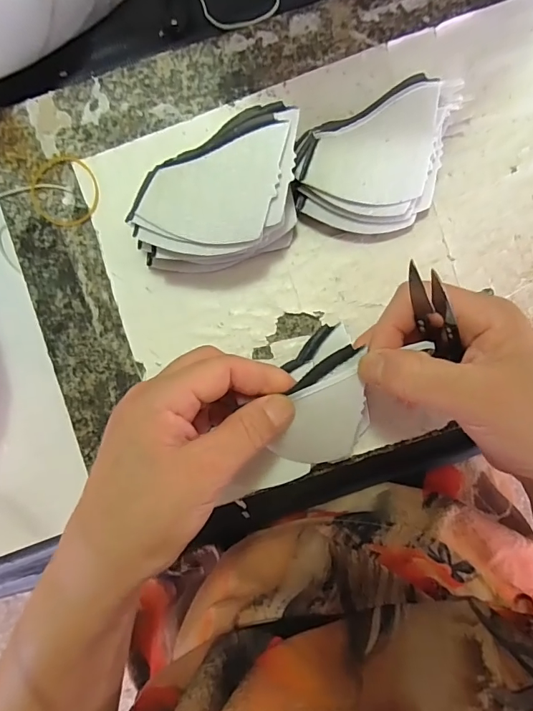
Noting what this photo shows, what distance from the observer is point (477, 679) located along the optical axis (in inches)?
8.67

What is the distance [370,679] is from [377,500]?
175mm

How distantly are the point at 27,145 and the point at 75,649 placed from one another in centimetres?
29.8

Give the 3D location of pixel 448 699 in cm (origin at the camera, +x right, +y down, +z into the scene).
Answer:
(9.0, 17.1, 21.9)

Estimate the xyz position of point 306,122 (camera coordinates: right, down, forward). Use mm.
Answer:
(27, -155, 293)

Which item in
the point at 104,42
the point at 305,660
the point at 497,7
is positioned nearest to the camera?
the point at 305,660

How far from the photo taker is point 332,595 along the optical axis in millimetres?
304

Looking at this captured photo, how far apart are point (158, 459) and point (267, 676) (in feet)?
0.460

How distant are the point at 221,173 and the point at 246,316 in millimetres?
90

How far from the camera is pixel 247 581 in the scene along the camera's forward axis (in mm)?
336

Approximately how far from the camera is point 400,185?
26.6 centimetres

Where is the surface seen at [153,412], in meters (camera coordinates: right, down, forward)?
(-0.051, 0.025, 0.197)

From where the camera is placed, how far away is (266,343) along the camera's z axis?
293mm

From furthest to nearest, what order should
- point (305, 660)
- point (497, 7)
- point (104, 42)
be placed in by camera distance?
1. point (104, 42)
2. point (497, 7)
3. point (305, 660)

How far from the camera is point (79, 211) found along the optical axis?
29.5 centimetres

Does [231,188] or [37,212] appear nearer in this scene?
[231,188]

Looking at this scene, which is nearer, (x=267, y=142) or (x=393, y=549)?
(x=267, y=142)

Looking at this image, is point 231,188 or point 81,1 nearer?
point 231,188

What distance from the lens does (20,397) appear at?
32.5 cm

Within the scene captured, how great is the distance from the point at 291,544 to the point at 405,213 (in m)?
0.255

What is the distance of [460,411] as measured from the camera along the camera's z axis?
0.649ft

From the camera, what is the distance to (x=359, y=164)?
265 mm

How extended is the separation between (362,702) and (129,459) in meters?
0.177
